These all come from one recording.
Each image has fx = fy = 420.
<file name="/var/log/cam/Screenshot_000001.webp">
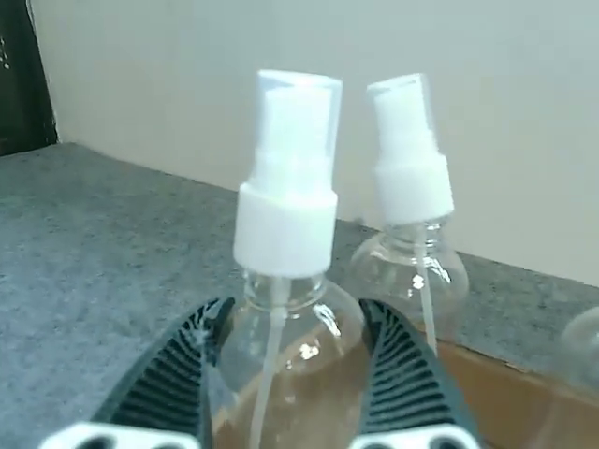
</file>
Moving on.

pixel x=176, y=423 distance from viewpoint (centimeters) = 8.1
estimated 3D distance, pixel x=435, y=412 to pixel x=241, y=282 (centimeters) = 21.9
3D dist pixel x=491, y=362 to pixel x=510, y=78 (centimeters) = 19.8
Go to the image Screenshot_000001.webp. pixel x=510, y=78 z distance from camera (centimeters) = 28.1
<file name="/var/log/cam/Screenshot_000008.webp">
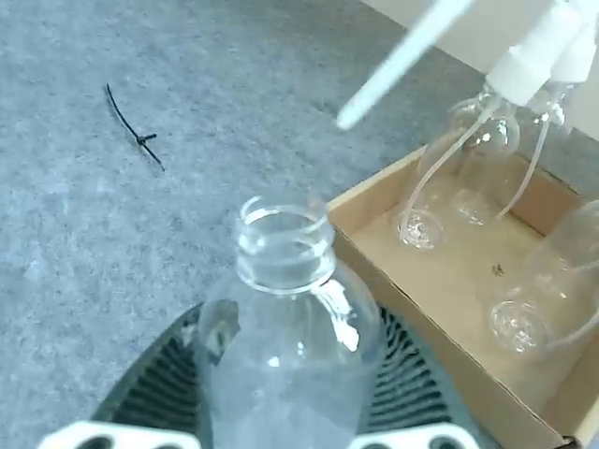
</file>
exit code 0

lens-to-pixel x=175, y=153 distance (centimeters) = 29.3
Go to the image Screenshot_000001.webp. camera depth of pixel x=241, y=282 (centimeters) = 28.8
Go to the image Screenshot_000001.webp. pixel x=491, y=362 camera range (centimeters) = 16.9
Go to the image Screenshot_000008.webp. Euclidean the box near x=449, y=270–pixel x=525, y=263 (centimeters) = 5.6
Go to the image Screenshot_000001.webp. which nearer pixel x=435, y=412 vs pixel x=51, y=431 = pixel x=435, y=412
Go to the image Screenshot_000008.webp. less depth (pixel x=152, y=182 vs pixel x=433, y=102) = pixel x=152, y=182
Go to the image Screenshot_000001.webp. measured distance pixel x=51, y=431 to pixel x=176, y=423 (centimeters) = 13.9
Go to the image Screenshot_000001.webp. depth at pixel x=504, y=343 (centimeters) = 23.9
